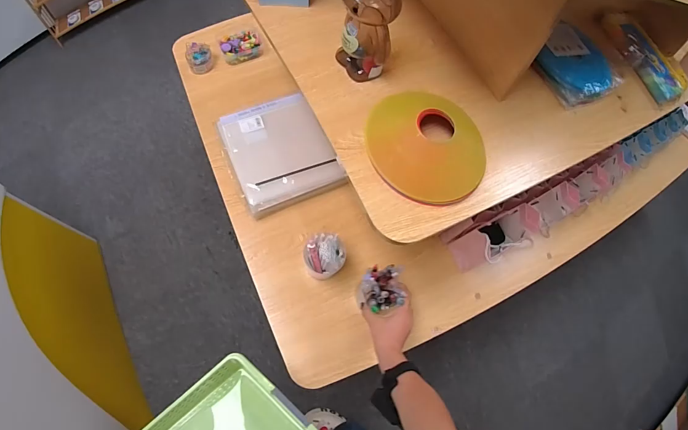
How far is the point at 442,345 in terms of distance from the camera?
1327mm

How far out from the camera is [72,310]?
0.88m

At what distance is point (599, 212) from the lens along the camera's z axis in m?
0.87

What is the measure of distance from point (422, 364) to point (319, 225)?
0.81 metres

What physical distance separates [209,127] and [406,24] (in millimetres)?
518

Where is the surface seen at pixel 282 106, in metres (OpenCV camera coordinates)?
(-0.131, -0.244, 0.810)

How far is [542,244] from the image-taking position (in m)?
0.86

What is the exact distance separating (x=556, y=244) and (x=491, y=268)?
0.22 meters

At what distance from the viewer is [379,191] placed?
508mm

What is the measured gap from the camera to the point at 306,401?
121.3 centimetres

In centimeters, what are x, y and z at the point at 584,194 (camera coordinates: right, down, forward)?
(57.2, -6.0, 76.0)

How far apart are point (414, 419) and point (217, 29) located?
104.1 centimetres

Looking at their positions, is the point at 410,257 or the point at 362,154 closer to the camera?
the point at 362,154

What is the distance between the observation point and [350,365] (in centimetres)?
71.4

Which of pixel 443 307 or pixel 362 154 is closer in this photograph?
pixel 362 154

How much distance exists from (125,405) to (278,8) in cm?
150.0

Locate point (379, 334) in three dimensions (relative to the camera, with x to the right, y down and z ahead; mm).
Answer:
(63, 197, 610)

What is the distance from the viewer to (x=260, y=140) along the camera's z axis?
31.08 inches

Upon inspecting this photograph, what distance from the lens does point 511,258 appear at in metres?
0.83

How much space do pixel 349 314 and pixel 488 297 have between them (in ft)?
1.05
